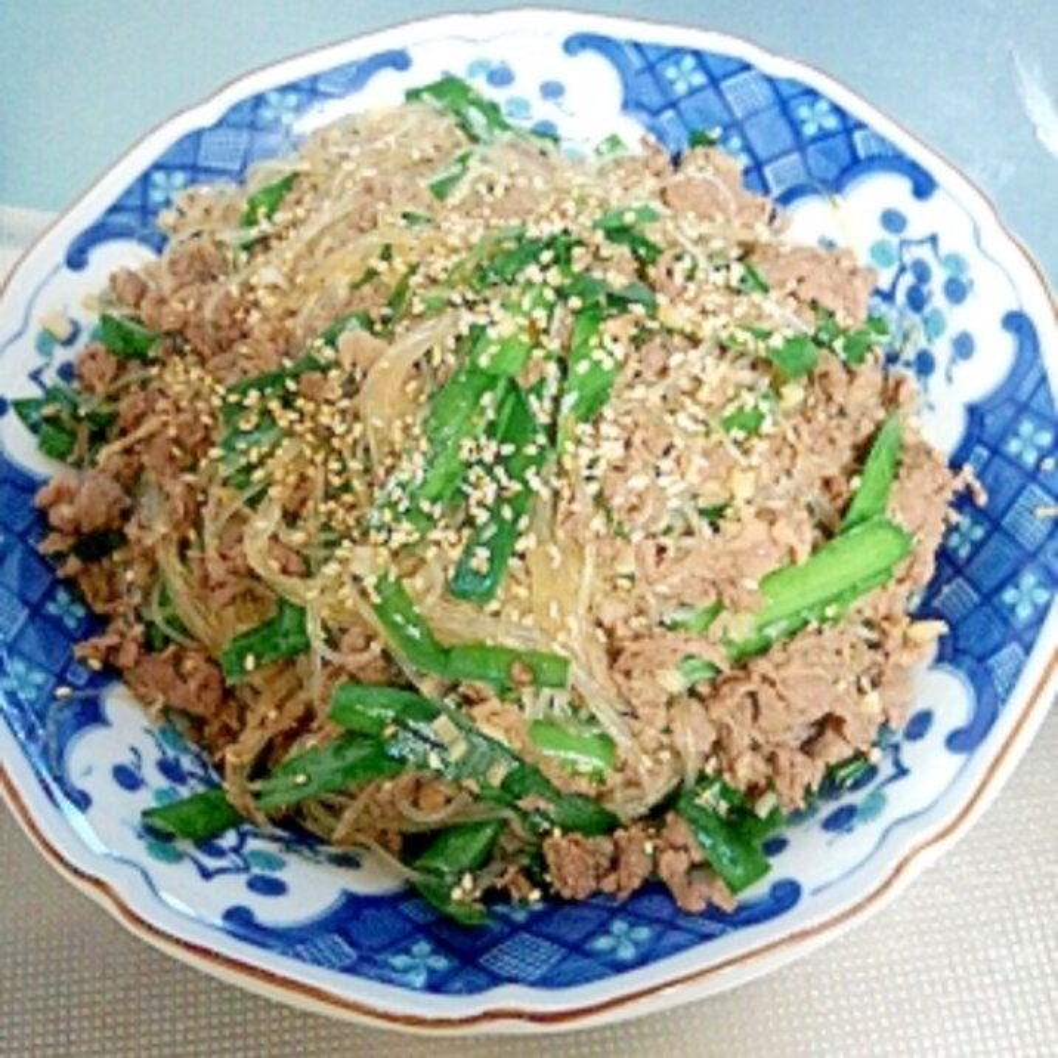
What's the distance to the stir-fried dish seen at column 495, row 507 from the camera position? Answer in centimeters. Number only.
48.3
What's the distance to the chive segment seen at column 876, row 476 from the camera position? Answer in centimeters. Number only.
50.4
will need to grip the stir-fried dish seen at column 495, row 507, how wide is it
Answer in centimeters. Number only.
18.4
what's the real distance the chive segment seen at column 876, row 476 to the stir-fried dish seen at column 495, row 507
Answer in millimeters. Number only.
78
